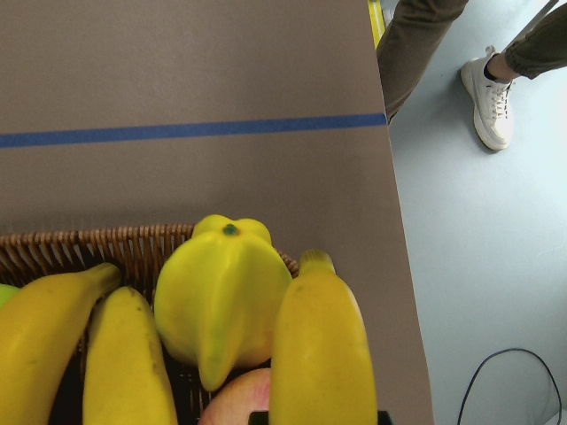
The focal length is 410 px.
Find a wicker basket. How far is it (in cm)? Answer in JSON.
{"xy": [30, 256], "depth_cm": 23.8}
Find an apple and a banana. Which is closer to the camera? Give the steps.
Apple: pixel (244, 394), depth ≈ 20.0 cm
Banana: pixel (322, 360), depth ≈ 12.9 cm
Compare the depths: 12.9 < 20.0
Answer: banana
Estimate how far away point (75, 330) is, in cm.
19.7
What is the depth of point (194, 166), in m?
0.294
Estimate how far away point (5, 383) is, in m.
0.164
